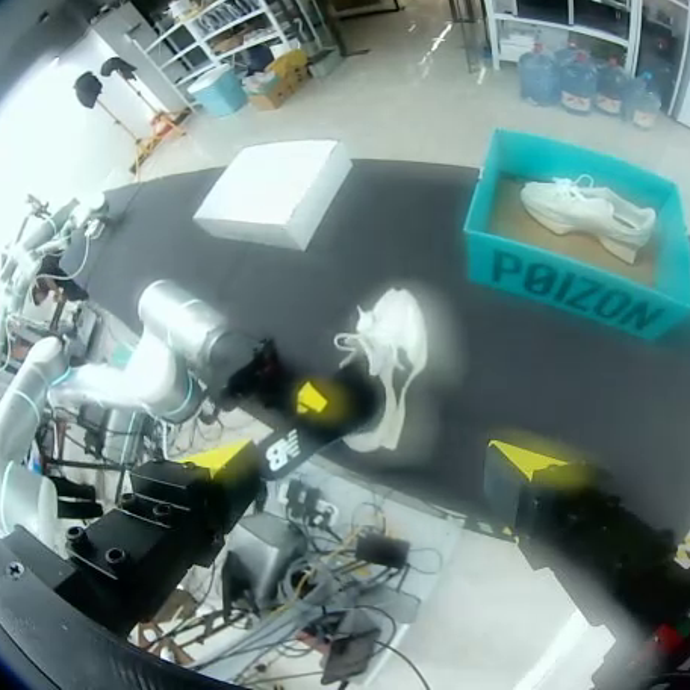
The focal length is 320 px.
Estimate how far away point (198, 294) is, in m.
0.80
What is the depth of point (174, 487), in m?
0.08
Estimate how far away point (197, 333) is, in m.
0.44
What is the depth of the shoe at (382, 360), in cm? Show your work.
Actual span ~ 25.6 cm
Opposite edges: (377, 301), (391, 449)
Apparent span = sqrt((391 - 377)**2 + (449 - 301)**2) = 149 px
Distance from the camera = focal length * actual span / apparent span = 320 * 25.6 / 149 = 55.0 cm
